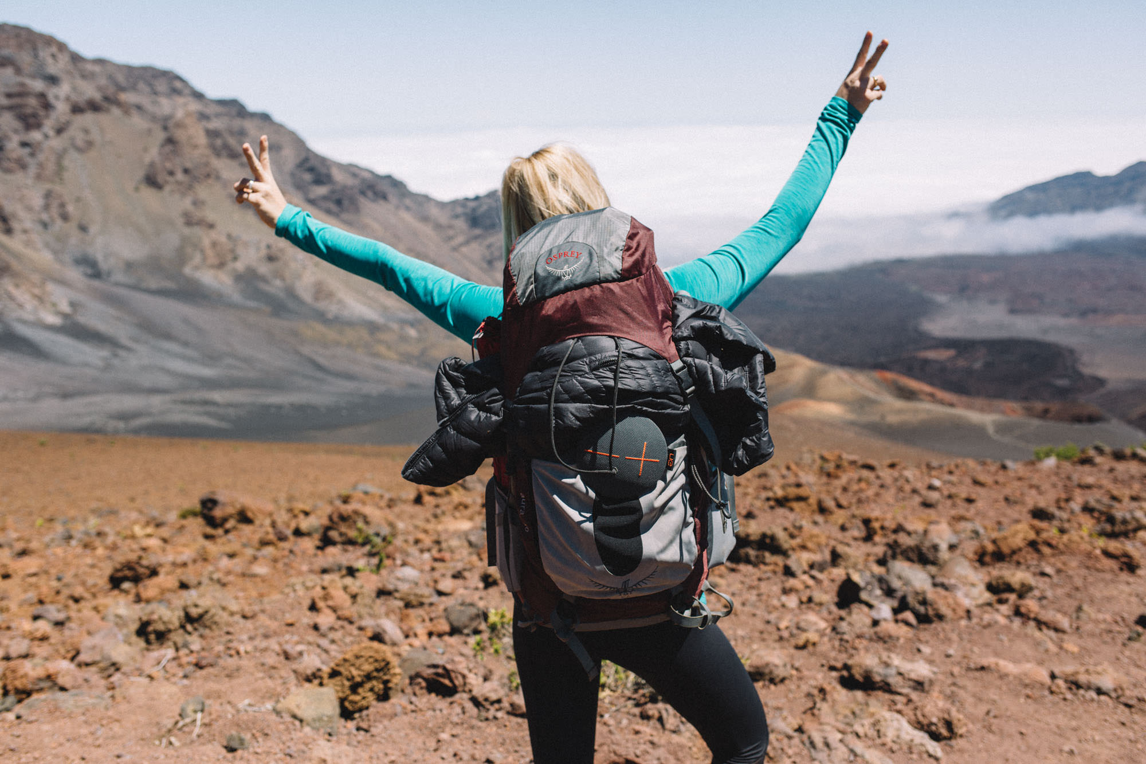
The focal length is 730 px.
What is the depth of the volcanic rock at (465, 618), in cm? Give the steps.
Edges: (445, 618), (486, 618)
Real size ≈ 20.2 cm
Size in pixels = 486 - 445 = 41 px
Depth = focal length × real size / size in pixels = 730 × 20.2 / 41 = 359.7 cm
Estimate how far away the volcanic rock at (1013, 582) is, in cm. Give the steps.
Edges: (986, 585), (1033, 585)
Real size ≈ 25.1 cm
Size in pixels = 1033 - 986 = 47 px
Depth = focal length × real size / size in pixels = 730 × 25.1 / 47 = 389.9 cm
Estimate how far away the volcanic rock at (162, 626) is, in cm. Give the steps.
Edges: (139, 618), (182, 619)
Real size ≈ 20.4 cm
Size in pixels = √((182 - 139)² + (619 - 618)²) = 43 px
Depth = focal length × real size / size in pixels = 730 × 20.4 / 43 = 346.3 cm
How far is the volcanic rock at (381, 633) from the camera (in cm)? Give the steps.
Edges: (360, 622), (404, 640)
Real size ≈ 23.2 cm
Size in pixels = √((404 - 360)² + (640 - 622)²) = 48 px
Depth = focal length × real size / size in pixels = 730 × 23.2 / 48 = 352.8 cm
